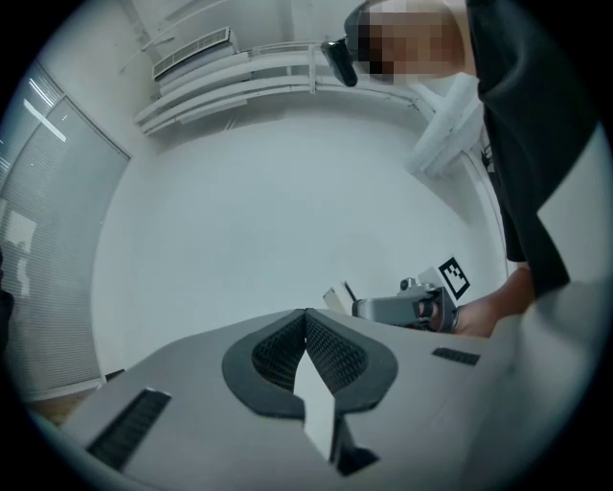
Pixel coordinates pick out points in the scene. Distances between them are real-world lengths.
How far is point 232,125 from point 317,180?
1302 mm

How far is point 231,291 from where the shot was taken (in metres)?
0.78

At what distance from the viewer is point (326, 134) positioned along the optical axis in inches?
43.33

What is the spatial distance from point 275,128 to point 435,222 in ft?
5.25

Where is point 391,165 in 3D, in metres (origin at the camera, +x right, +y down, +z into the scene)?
(0.694, -0.642, 0.992)

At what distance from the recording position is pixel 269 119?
1217 millimetres

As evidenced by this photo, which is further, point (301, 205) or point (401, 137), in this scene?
point (401, 137)

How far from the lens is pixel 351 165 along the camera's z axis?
39.11 inches

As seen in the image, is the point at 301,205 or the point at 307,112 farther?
the point at 307,112

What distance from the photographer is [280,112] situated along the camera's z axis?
1246 mm

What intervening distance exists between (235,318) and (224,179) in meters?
1.02

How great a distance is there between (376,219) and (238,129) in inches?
63.14

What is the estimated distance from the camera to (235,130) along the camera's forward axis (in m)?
1.20

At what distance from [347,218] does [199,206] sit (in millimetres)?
1096

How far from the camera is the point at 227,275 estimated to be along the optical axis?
80.4cm

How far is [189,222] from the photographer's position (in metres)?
0.92

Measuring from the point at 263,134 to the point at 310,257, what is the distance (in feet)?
4.04

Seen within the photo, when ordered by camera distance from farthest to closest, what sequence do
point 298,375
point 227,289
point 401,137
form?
point 401,137
point 227,289
point 298,375

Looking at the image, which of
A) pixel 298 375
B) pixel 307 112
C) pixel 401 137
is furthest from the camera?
pixel 307 112

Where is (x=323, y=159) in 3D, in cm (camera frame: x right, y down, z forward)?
(13.3, -65.2, 101.6)

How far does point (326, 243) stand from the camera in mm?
842

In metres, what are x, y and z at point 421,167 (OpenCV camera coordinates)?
(0.999, -0.664, 0.962)

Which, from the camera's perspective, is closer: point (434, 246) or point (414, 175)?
point (434, 246)
